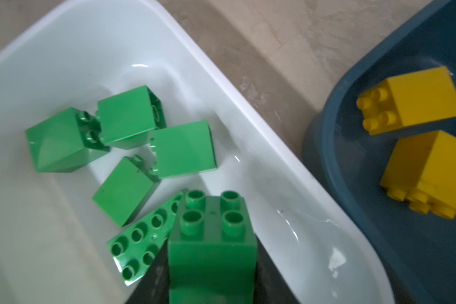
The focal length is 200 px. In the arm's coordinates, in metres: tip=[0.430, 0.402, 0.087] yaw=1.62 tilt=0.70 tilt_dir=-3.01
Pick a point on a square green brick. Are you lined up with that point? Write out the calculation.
Square green brick: at (65, 144)
Where the gripper would land if it went straight down: (210, 248)
Gap right in the picture ≈ -0.107 m
Gap up in the picture ≈ 0.054 m
Picture right, in the arm's axes = (cos(yaw), sin(yaw)) = (cos(1.62), sin(1.62)) = (-0.049, 0.999)
Picture up, in the arm's axes = (-sin(yaw), cos(yaw)) = (-0.999, -0.049)
Move = gap right × picture right + gap up × picture up = -0.107 × (-0.049, 0.999) + 0.054 × (-0.999, -0.049) = (-0.049, -0.110) m
Target = tip + move = (0.430, 0.402) + (-0.049, -0.110) = (0.381, 0.292) m
Distance to move = √((-0.049)² + (-0.110)²) = 0.120 m
Lined up (within 0.02 m)? 0.120 ≥ 0.02, so no
